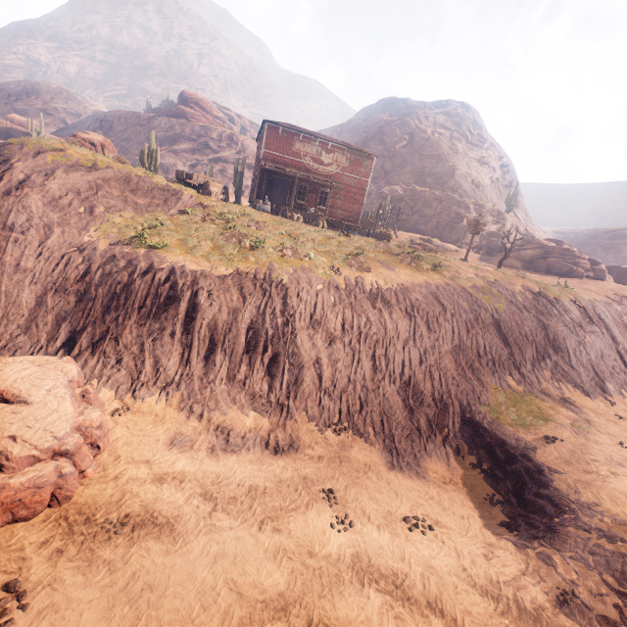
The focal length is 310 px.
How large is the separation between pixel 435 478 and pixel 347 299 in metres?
7.60

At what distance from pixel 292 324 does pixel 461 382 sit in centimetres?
781

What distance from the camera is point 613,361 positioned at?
669 inches

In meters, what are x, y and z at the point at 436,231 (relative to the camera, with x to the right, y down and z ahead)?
(15.83, -10.54, 40.38)

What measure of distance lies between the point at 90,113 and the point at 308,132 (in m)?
63.7

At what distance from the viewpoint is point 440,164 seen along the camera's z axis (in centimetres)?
5228

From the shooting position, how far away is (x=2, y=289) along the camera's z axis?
12.3 m

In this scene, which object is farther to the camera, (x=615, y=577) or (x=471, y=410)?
(x=471, y=410)

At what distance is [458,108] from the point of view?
64.4 m

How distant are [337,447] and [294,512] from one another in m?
3.12

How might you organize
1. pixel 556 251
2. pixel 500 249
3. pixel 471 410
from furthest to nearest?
1. pixel 500 249
2. pixel 556 251
3. pixel 471 410

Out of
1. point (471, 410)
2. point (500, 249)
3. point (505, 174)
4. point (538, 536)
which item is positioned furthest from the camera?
point (505, 174)

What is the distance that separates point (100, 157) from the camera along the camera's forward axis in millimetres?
17938

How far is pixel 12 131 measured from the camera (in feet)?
144

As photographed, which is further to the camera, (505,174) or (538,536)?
(505,174)

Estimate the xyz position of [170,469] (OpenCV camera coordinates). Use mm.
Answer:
(-3954, 4334, 8695)

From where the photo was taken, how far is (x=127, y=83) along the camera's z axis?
77.1m

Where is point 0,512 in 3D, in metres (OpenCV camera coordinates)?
(-6.26, 3.99, 6.27)

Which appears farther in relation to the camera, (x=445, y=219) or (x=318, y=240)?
(x=445, y=219)

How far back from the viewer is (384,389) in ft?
42.2

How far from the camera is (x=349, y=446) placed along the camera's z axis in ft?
36.6

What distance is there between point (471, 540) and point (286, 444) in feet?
19.4

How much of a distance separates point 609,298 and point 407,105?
191 feet
